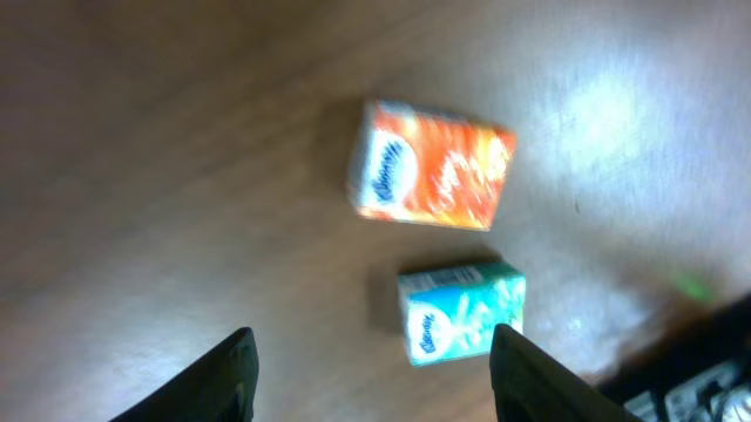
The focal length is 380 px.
**Which of the teal tissue pack seen at (x=460, y=311) or the orange tissue pack seen at (x=432, y=164) sits with a smaller gap to the image's upper border?**
The orange tissue pack

**A scanner reads this picture one horizontal line at a time, beginning with the top line. Which of the orange tissue pack seen at (x=432, y=164) or the teal tissue pack seen at (x=460, y=311) does it reach first?**
The orange tissue pack

